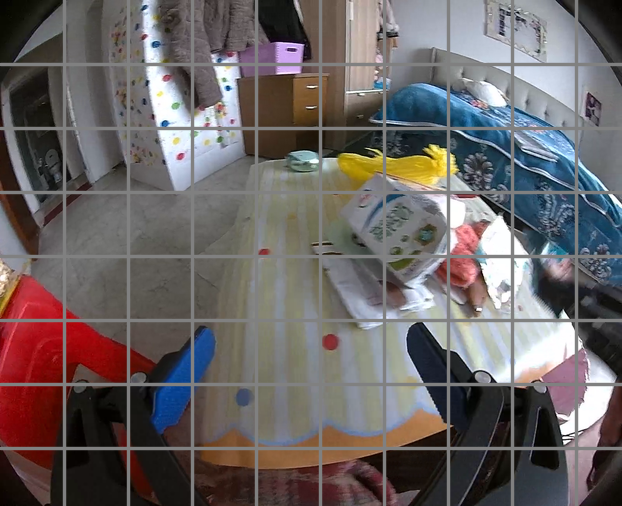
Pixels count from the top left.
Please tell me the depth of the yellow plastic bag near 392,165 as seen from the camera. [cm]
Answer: 26.0cm
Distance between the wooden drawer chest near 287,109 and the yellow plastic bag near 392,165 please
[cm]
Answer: 112.1cm
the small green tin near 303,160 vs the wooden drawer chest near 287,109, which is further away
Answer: the wooden drawer chest
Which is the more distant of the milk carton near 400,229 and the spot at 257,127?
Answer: the spot at 257,127
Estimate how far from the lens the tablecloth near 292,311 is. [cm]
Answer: 19.8cm
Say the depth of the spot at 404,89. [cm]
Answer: 45.3cm
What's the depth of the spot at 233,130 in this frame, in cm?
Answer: 127.3cm
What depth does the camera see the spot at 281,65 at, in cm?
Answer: 96.4cm
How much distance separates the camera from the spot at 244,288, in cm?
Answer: 21.9cm
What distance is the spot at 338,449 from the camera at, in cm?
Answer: 12.2cm
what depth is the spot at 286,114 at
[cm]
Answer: 112.8cm
